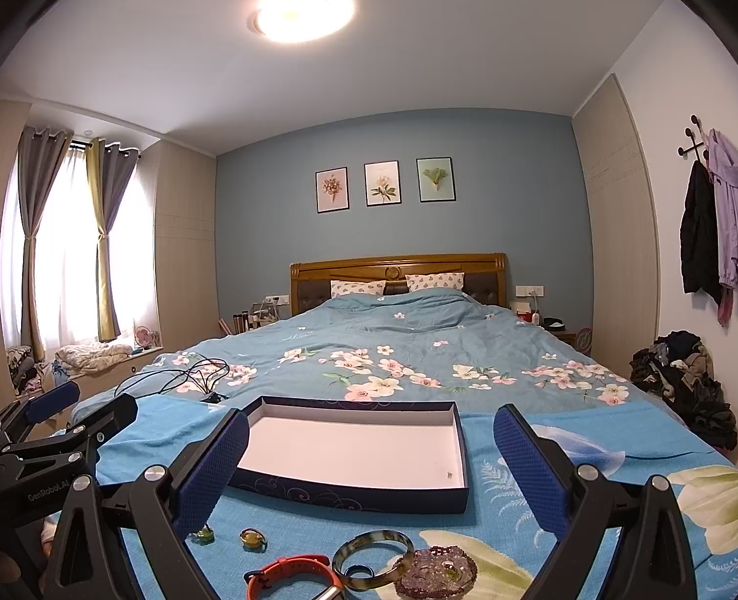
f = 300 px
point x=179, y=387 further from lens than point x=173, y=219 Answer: no
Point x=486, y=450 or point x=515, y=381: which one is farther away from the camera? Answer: point x=515, y=381
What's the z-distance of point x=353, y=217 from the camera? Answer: 99.7 in
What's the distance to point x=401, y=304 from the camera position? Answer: 81.2 in
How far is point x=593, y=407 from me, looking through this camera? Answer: 19.7 in
